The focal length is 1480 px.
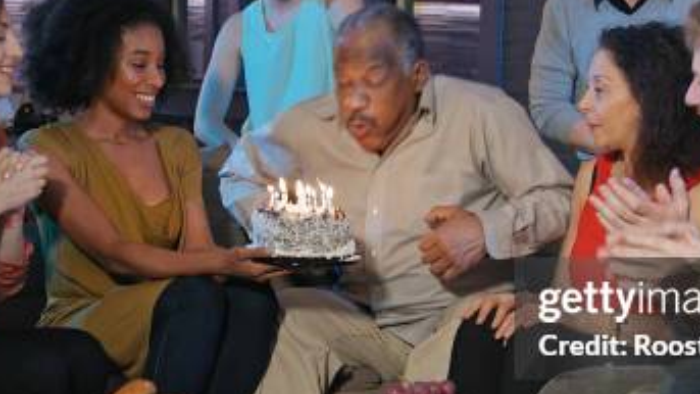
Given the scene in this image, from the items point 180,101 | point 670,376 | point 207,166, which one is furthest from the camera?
point 180,101

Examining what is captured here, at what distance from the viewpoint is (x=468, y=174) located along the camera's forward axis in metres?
3.41

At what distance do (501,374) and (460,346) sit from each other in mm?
104

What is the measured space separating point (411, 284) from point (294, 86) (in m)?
1.35

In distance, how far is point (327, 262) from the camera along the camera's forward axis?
316 cm

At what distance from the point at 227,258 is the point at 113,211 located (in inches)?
12.8

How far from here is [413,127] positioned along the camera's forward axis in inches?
134

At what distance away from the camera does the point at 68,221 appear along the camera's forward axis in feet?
11.1

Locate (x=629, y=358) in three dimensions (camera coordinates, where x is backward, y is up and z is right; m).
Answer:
(-2.99, -0.33, 0.57)

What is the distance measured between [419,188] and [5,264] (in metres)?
0.93

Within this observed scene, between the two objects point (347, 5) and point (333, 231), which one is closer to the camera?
point (333, 231)

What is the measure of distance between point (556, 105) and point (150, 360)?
148 centimetres

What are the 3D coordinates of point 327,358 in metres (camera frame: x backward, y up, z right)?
(-3.41, -0.37, -0.05)

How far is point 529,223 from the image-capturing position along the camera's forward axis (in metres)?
3.30

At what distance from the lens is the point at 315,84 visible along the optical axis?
4574 mm

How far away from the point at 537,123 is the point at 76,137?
138 centimetres

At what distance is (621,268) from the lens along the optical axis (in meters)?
2.78

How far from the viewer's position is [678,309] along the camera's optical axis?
2902mm

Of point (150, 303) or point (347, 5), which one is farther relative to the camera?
point (347, 5)

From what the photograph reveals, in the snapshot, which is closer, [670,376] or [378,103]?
[670,376]

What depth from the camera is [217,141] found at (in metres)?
4.87

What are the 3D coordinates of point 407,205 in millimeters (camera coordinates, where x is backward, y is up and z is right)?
(-3408, -19, 132)

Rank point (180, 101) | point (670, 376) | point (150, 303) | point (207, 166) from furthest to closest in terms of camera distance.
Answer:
point (180, 101)
point (207, 166)
point (150, 303)
point (670, 376)
